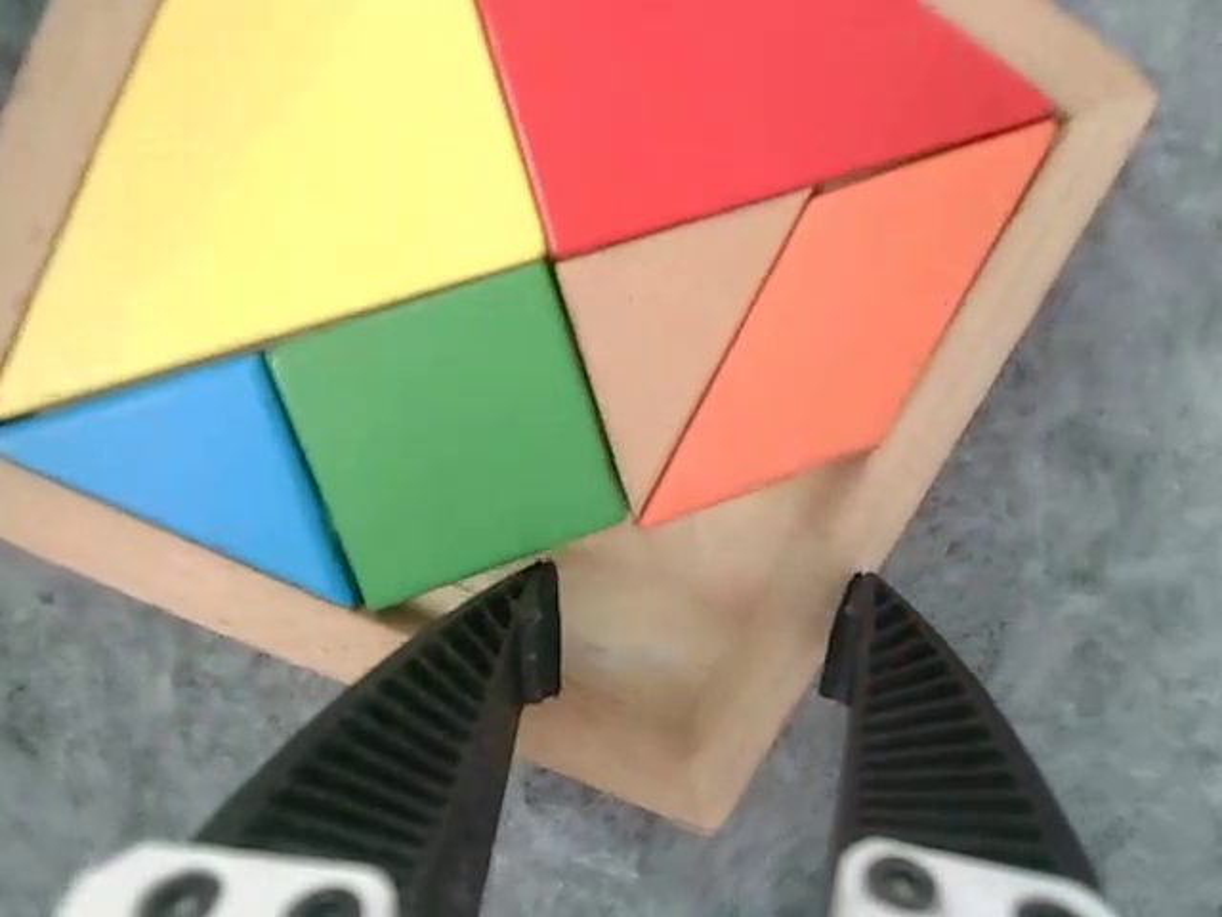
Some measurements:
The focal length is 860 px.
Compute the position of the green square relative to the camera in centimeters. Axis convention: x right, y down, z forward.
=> (-2.4, -0.6, 11.2)
